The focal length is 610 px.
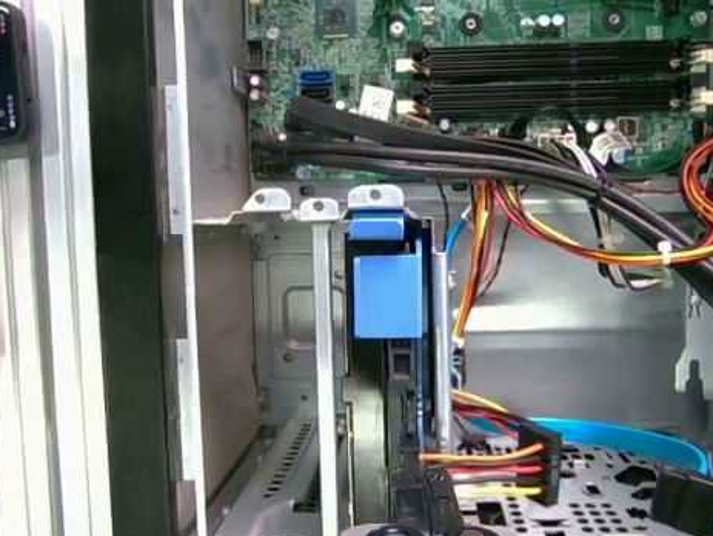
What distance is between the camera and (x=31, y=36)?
1.172 feet

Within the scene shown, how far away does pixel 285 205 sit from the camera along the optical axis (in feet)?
0.627

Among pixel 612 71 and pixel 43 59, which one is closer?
pixel 612 71

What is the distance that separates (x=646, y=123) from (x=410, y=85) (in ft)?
0.417

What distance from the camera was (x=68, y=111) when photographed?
1.185 ft

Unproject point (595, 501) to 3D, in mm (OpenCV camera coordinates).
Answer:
(109, 106, 273)

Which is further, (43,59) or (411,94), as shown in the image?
(43,59)

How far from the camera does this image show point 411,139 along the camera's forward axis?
0.256 m

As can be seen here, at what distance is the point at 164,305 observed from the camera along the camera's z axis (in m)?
0.184

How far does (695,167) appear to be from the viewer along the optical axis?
0.283 m

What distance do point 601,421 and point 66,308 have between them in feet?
1.054

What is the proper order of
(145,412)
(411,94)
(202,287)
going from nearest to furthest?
(145,412) → (202,287) → (411,94)

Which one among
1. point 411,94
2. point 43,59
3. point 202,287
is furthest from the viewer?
point 43,59

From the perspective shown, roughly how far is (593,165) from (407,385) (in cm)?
14.9

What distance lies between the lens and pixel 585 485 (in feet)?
0.946

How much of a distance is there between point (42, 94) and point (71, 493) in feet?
0.791

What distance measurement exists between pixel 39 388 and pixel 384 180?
0.245 m

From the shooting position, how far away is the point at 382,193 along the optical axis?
18.8 centimetres

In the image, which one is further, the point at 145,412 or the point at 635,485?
the point at 635,485

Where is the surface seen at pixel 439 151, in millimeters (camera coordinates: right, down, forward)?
(35, -49, 256)

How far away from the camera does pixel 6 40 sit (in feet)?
1.137

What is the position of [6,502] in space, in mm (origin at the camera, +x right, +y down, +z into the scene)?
(-216, 145, 387)

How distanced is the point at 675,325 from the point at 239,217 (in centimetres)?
26.1
